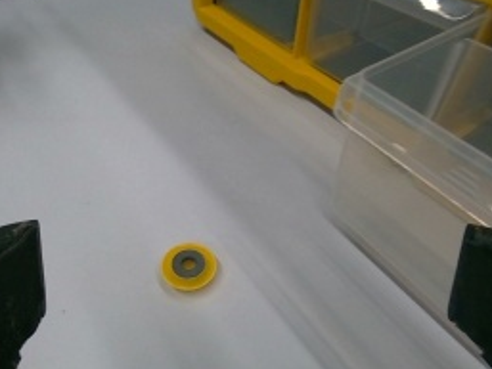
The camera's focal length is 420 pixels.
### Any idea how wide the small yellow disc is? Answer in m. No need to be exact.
0.03 m.

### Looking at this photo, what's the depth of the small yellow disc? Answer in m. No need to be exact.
0.23 m.

